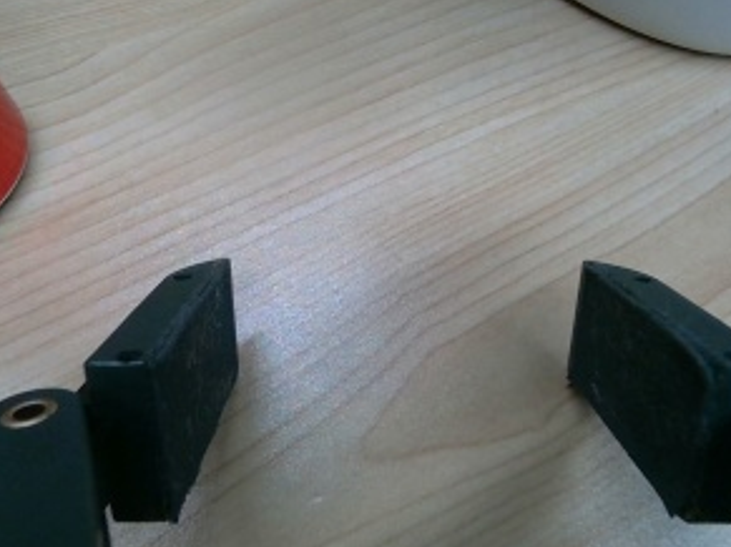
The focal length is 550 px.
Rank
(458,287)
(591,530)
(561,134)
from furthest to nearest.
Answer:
(561,134) → (458,287) → (591,530)

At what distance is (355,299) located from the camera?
0.370 feet

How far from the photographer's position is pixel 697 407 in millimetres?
64

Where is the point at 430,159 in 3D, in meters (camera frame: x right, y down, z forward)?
(0.016, -0.028, 0.132)

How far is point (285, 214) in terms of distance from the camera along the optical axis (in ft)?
0.40

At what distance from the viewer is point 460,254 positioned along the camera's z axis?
0.12 meters

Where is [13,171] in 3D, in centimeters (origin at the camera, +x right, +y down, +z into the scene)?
(-7.8, -2.3, 11.8)

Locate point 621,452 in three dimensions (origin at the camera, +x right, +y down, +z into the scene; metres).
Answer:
(0.046, 0.032, 0.099)

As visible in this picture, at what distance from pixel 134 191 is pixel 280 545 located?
8.3cm

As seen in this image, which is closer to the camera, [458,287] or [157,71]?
[458,287]

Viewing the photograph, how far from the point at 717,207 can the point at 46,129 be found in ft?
0.54

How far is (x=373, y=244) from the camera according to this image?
4.71 inches

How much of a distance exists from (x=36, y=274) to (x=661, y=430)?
11.7 cm

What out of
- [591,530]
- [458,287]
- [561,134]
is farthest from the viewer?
[561,134]

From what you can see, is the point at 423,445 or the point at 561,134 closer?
the point at 423,445

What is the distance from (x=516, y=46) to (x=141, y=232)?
0.372 feet

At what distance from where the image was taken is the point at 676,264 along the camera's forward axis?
120 mm

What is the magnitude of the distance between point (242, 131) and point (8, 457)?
9.7 cm

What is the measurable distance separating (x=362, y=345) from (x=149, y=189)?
62 millimetres

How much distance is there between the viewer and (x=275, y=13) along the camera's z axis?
0.516 feet

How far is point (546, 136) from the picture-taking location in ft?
0.45

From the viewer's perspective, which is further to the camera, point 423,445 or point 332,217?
point 332,217

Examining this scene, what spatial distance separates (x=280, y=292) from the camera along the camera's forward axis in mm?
113
